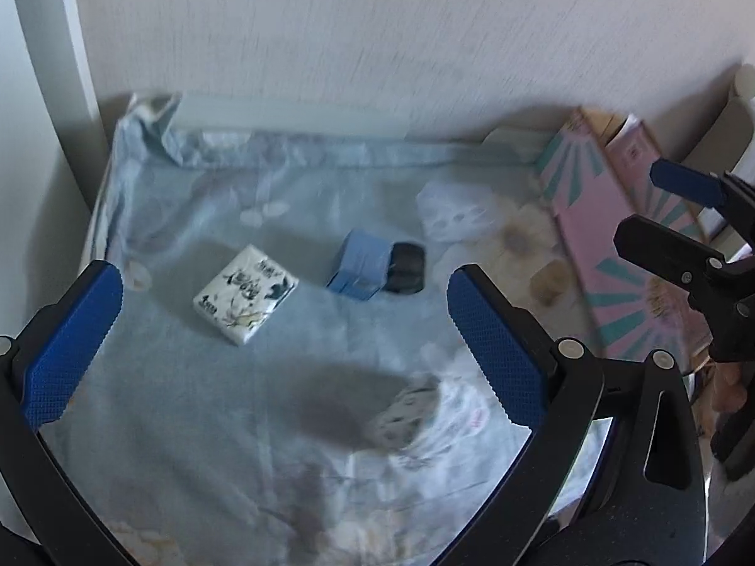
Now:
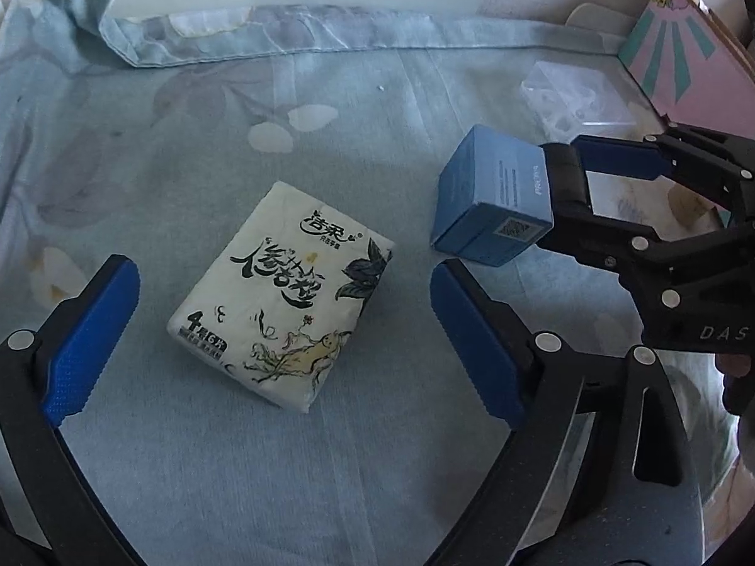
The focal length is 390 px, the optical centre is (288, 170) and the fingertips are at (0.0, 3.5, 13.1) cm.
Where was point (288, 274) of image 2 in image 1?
[246, 285]
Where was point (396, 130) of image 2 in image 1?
[321, 220]
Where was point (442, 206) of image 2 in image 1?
[332, 265]
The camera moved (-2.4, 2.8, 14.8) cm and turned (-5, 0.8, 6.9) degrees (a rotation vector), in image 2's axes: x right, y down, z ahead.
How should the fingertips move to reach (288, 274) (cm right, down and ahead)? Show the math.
In image 1: (246, 285)
Lens distortion: too large to triangulate
Estimated depth ≈ 11.2 cm
Right of the camera = (x - centre x) * depth / focal length = (288 - 288) * 11.2 / 390 = 0.0 cm
Down from the camera = (y - centre y) * depth / focal length = (274 - 170) * 11.2 / 390 = 3.0 cm
Offset = (right, down, depth) - fingertips = (0.0, 3.0, 11.2) - (0.0, 3.5, 13.1) = (0.0, -0.5, -1.9) cm
Between the fingers? yes
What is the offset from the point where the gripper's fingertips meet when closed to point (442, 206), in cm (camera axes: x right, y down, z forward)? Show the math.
In image 1: (332, 265)
Lens distortion: too large to triangulate
Estimated depth ≈ 13.7 cm
Right of the camera ≈ 5.7 cm
Down from the camera ≈ 1.3 cm
Offset = (right, down, depth) - fingertips = (5.7, 1.3, 13.7) - (0.0, 3.5, 13.1) = (5.7, -2.2, 0.6) cm
Between the fingers? no
